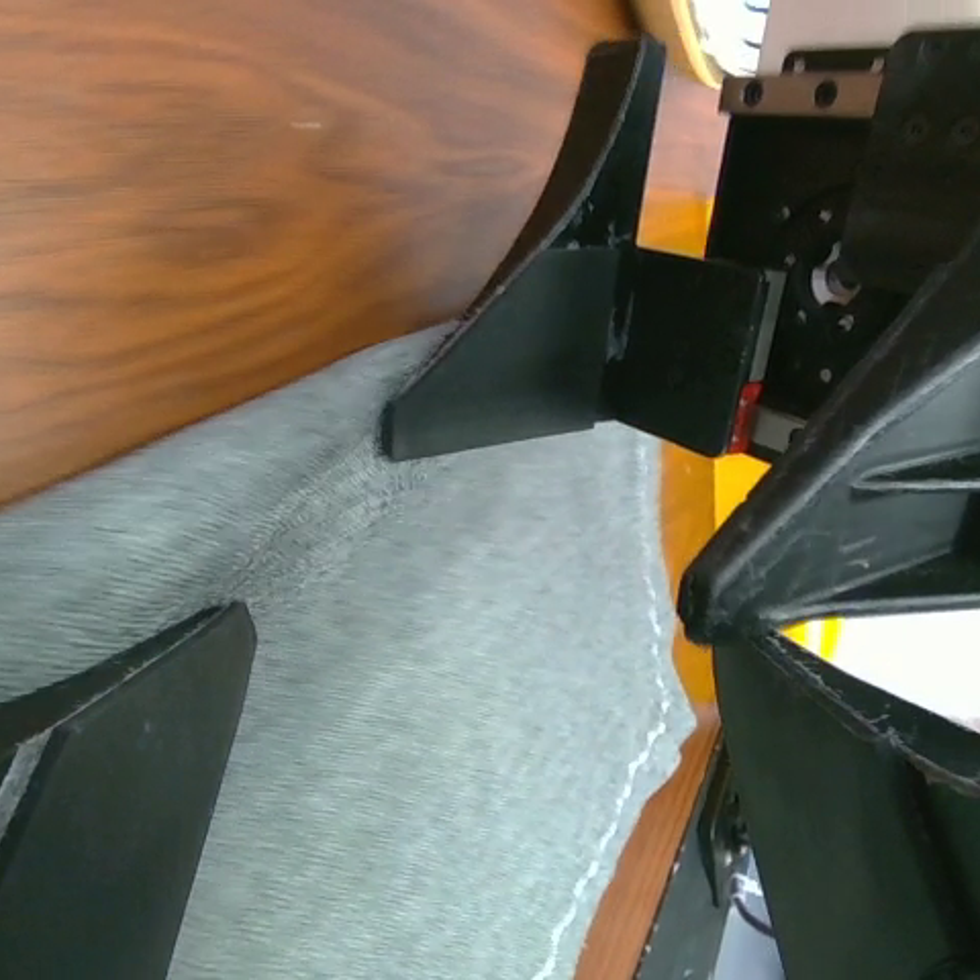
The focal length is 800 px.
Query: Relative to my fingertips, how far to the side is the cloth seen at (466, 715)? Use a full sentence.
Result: For the fingers to line up with the cloth, the hand should shift 0.9 cm to the left.
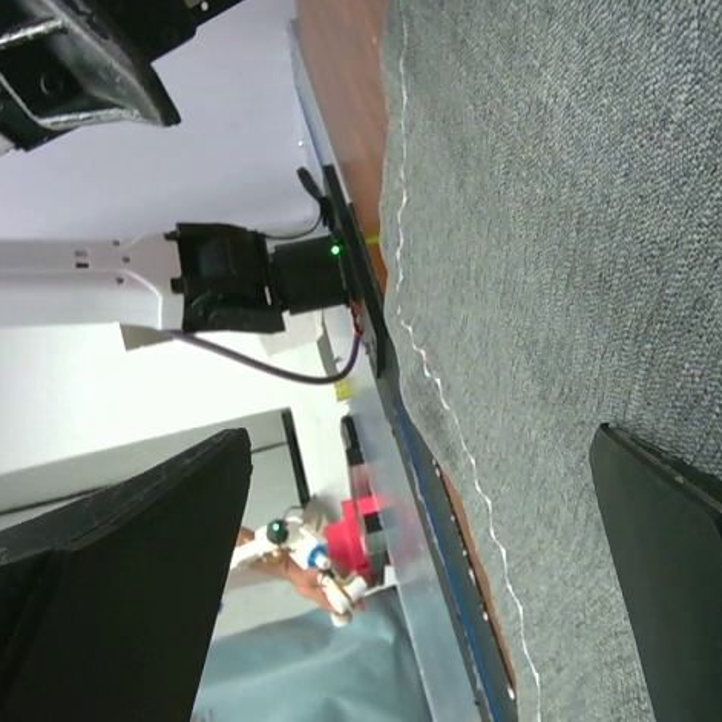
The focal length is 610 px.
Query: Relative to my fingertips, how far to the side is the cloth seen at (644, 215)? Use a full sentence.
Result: For the fingers to line up with the cloth seen at (644, 215), the hand should shift 4.3 cm to the right.
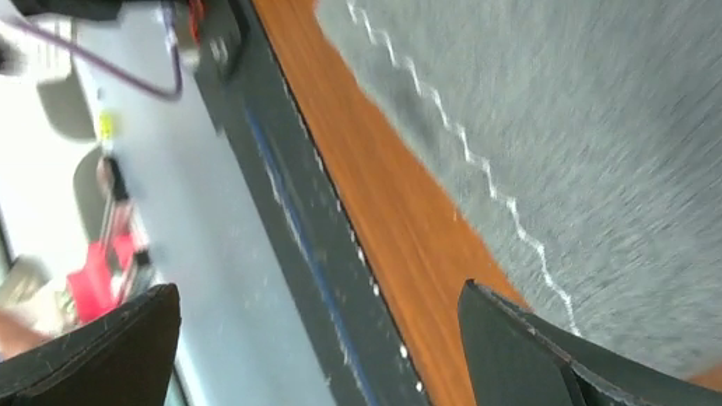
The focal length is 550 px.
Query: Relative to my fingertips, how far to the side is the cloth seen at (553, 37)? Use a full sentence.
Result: For the fingers to line up with the cloth seen at (553, 37), the hand should shift 8.8 cm to the right.
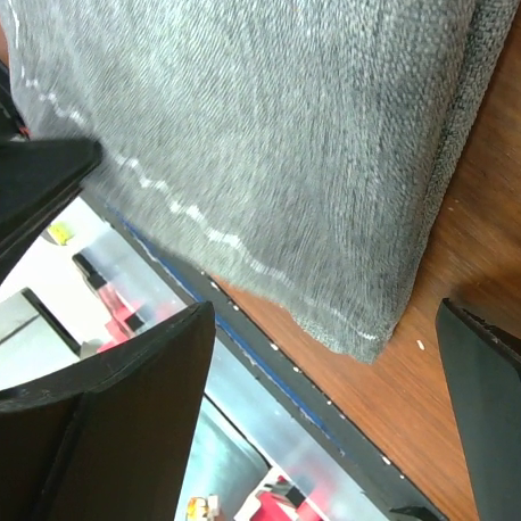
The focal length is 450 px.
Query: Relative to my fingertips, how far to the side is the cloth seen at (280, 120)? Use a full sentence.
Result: For the fingers to line up with the cloth seen at (280, 120), the hand should shift 1.2 cm to the left.
